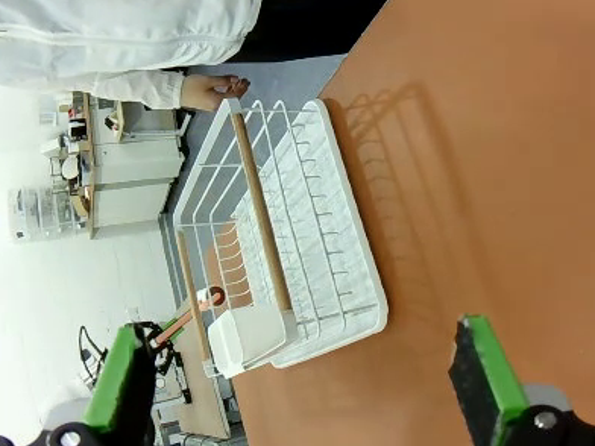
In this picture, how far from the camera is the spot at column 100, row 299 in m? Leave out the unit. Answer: 3.600
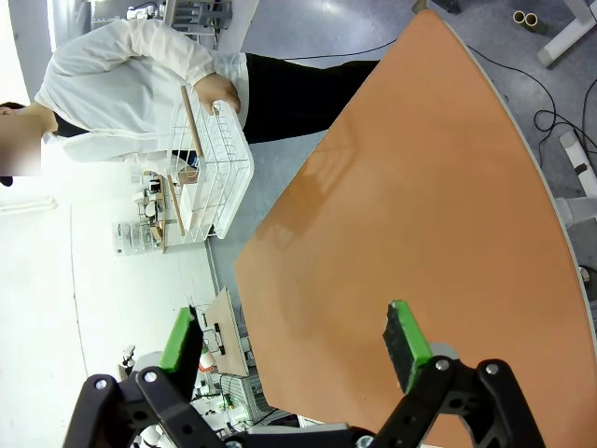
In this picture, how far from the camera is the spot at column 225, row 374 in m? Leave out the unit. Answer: 2.045
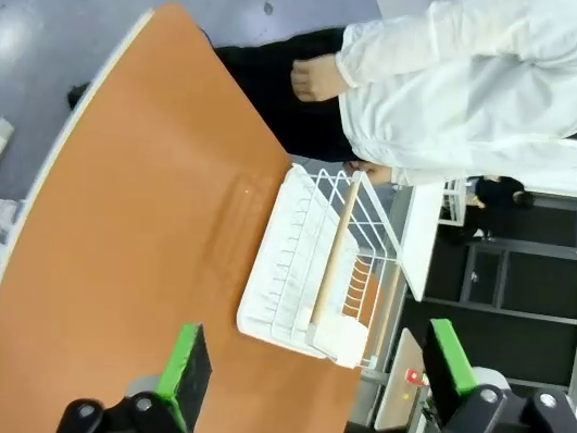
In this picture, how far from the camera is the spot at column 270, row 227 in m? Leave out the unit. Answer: 0.655
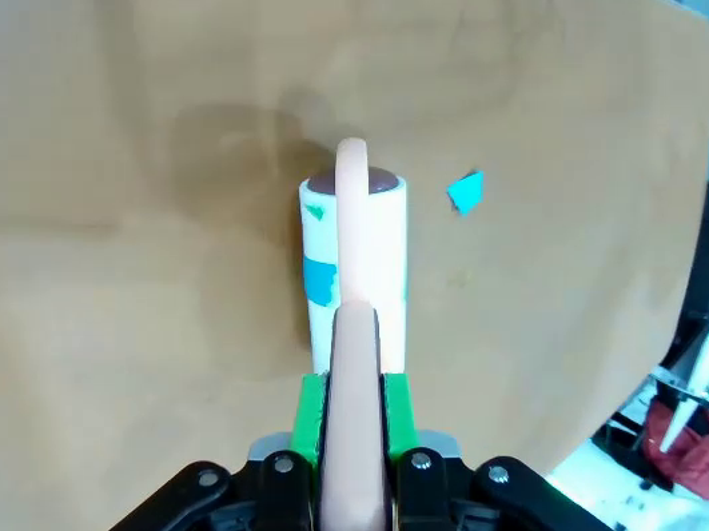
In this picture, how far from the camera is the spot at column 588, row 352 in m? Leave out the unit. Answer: 0.495
